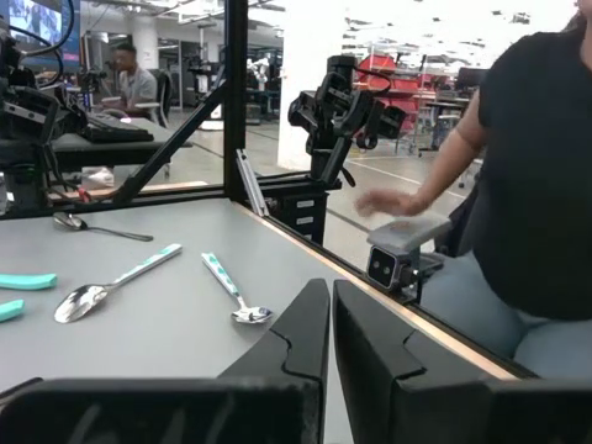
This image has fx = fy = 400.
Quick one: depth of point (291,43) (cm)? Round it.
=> Point (291,43) sits about 377 cm away.
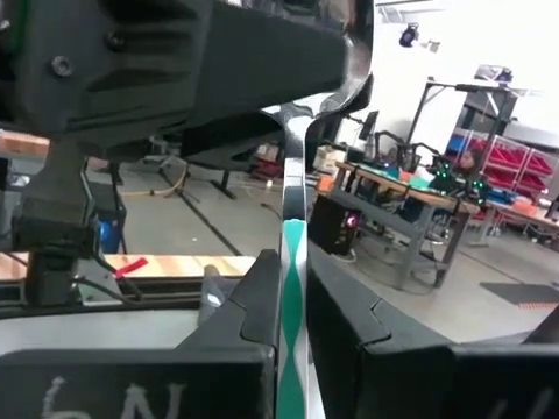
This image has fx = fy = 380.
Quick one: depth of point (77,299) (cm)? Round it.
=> Point (77,299) sits about 47 cm away.
